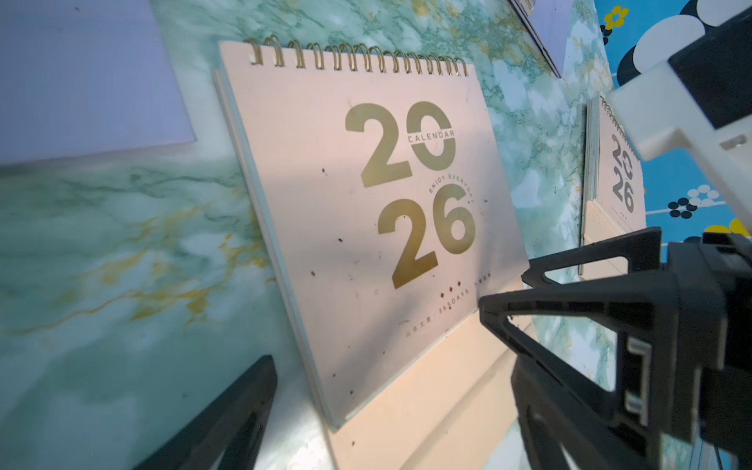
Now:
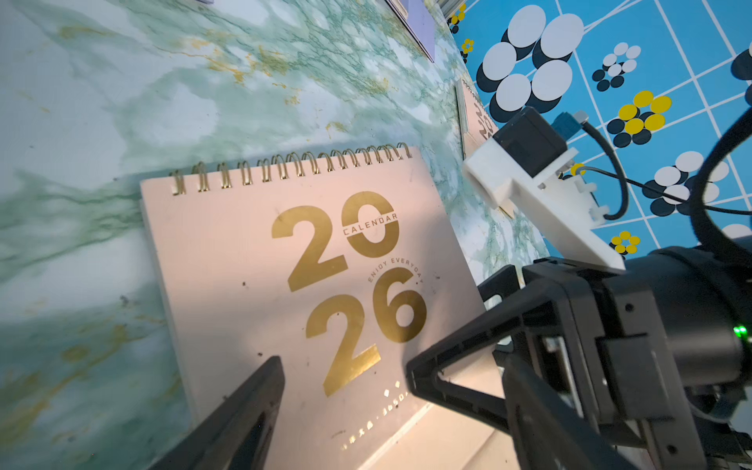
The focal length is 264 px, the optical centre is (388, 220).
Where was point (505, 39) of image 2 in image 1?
[690, 13]
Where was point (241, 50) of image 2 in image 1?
[220, 232]
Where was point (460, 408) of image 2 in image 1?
moved
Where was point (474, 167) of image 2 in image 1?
moved
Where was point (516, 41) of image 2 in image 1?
[710, 19]
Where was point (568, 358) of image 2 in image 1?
moved
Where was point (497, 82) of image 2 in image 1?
hidden
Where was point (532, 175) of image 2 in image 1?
moved
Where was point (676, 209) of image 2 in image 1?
out of view
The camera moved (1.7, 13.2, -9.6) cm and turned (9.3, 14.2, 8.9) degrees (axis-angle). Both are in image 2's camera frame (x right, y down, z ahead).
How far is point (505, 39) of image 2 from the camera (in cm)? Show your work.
Same point in image 1: (690, 13)
Lens distortion: small, but non-square pixels can throw off triangulation
Depth by eye ~ 62.8 cm
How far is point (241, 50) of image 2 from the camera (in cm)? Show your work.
Same point in image 1: (220, 232)
Lens distortion: small, but non-square pixels can throw off triangulation
Depth by eye ~ 17.0 cm
